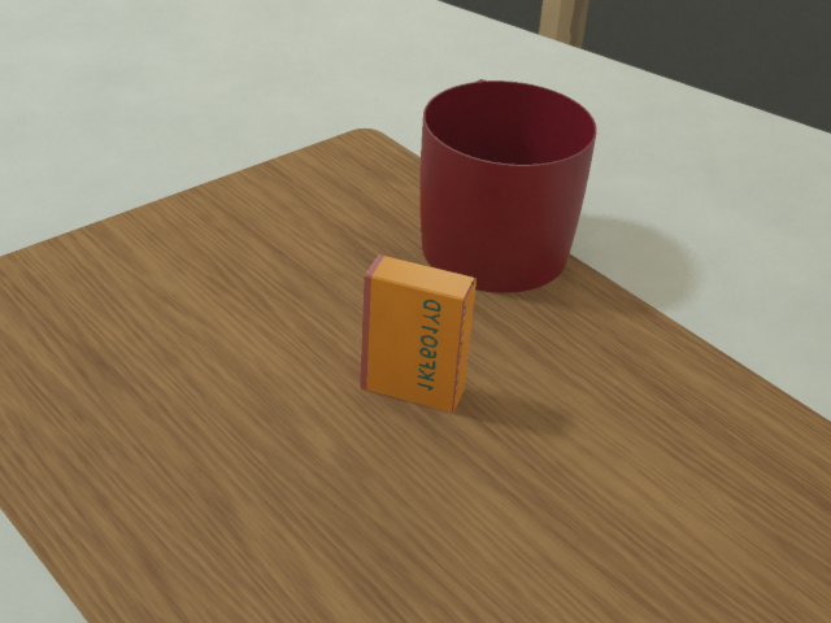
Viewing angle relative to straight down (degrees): 52°
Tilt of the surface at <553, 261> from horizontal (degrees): 84°
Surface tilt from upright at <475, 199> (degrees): 1°
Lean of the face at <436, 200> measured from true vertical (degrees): 3°
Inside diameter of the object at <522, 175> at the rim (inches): 3 inches
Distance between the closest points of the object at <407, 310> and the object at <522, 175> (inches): 3 inches
